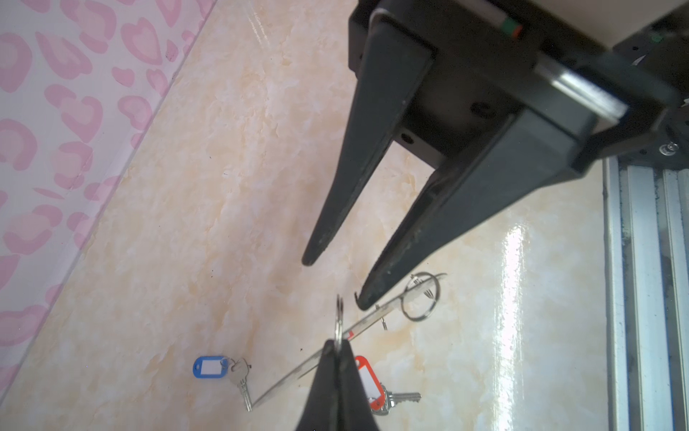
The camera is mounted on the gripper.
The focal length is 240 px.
Aiming the tool tip at the blue tagged key @ (208, 366) without moving forward requires 15 cm to the left and 20 cm down.
Along where the gripper points, the separation between its tips and the blue tagged key @ (208, 366) is 13 cm.
